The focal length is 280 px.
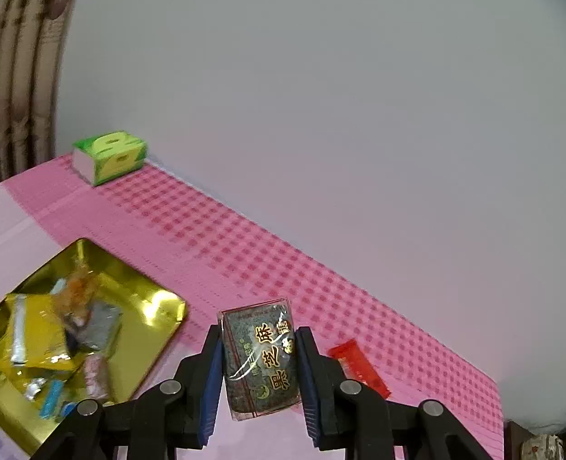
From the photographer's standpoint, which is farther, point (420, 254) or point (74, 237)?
point (420, 254)

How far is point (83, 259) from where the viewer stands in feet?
0.983

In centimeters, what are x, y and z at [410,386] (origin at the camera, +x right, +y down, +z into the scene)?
(22.2, 25.4, 38.2)

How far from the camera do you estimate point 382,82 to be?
0.375 meters

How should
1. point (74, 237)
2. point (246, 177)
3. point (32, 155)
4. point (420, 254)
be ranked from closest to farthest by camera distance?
point (74, 237), point (420, 254), point (246, 177), point (32, 155)

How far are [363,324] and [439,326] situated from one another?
20.0cm

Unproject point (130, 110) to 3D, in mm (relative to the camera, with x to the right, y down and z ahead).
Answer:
(-348, -292, 547)

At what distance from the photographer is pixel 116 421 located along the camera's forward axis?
0.055 meters

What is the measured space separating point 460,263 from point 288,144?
376 millimetres

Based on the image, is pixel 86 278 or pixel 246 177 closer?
pixel 86 278

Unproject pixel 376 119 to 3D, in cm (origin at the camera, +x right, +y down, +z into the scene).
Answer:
(14.9, -17.8, 40.3)

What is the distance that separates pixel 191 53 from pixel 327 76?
10.41 inches

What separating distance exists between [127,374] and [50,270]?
15.7 cm

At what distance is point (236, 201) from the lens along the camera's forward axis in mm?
552

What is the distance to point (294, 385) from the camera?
10.0 cm

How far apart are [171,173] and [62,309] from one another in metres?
0.420

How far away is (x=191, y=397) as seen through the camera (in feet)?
0.225

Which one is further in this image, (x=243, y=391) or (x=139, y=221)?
(x=139, y=221)

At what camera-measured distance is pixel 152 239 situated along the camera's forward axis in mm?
407

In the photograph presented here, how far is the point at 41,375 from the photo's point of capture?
16.3cm

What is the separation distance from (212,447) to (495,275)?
1.777 feet

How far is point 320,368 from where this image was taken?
88 mm

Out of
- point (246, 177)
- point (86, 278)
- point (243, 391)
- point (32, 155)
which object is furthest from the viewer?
point (32, 155)
